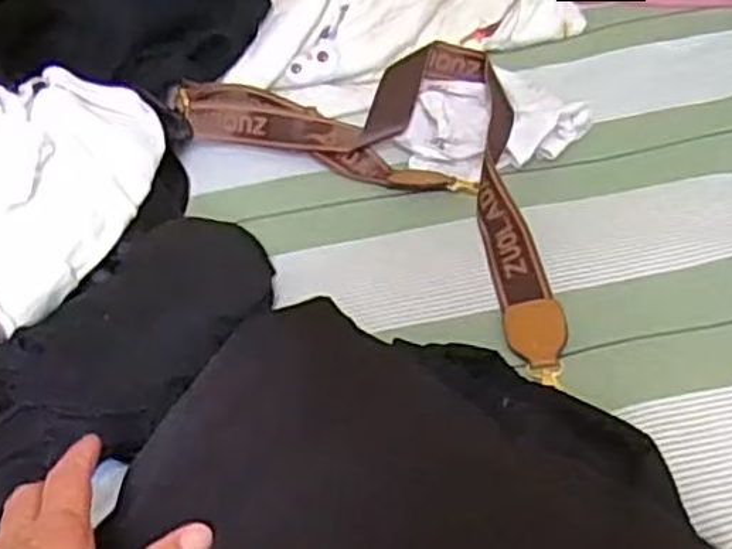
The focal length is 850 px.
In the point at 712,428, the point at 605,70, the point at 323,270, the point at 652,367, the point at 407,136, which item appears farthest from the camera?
the point at 605,70

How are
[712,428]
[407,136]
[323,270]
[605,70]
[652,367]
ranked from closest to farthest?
[712,428]
[652,367]
[323,270]
[407,136]
[605,70]

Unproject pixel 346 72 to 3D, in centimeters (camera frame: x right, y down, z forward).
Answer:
(-1.9, -20.0, 84.6)

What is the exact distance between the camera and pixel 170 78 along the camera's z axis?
0.814m

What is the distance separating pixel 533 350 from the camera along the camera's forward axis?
0.559 m

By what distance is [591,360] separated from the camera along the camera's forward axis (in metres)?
0.551

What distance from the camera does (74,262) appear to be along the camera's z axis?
0.602 metres

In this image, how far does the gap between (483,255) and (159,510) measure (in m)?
0.332

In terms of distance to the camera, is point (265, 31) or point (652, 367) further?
point (265, 31)

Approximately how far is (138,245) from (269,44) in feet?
0.972

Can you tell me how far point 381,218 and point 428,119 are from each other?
0.124m

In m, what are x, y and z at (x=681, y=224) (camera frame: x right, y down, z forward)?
(0.238, -0.038, 0.634)

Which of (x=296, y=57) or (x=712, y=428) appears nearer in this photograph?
(x=712, y=428)

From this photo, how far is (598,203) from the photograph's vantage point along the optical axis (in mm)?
656

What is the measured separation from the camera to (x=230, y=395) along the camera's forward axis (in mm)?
443

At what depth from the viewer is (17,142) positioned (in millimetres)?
604

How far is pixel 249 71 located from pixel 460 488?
543mm

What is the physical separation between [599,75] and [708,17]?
0.154 metres

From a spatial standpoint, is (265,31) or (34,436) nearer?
(34,436)

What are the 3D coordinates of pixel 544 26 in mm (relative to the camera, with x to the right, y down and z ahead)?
(188, -261, 889)

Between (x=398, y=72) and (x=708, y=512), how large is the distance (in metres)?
0.474

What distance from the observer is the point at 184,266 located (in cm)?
59.8

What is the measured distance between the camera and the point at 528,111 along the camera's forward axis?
73.4 cm
